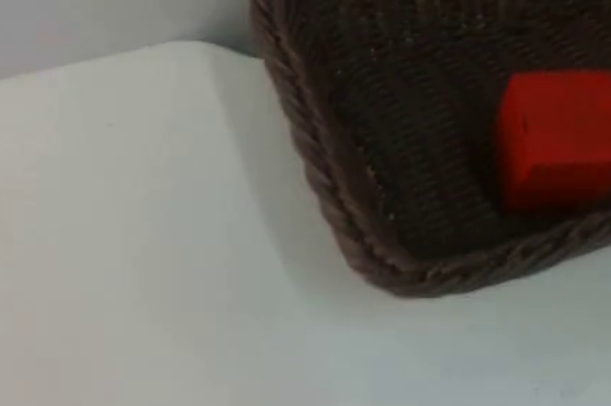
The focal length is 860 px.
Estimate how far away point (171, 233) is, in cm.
42.8
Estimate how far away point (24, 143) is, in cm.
44.3
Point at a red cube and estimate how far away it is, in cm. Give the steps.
Position in the image: (565, 153)
Edges: (560, 71), (568, 206)
Apparent size = sqrt((568 - 560)^2 + (206 - 71)^2) = 135 px
Actual size ≈ 6.5 cm
Depth = focal length * actual size / apparent size = 860 * 6.5 / 135 = 41.4 cm
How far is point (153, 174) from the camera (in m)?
0.442
